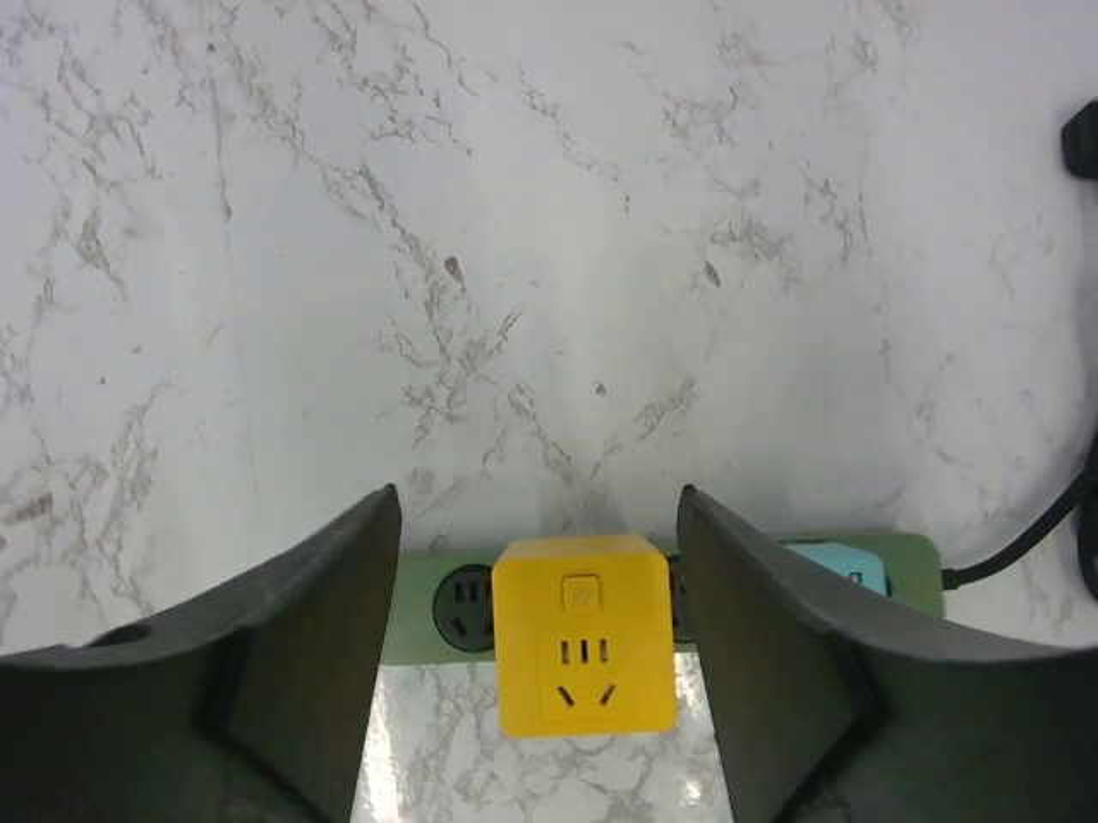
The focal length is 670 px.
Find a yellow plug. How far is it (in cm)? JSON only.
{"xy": [580, 604], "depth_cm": 22.4}
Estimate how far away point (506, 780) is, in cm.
30.6
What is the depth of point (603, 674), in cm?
22.0
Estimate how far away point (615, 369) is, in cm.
32.8
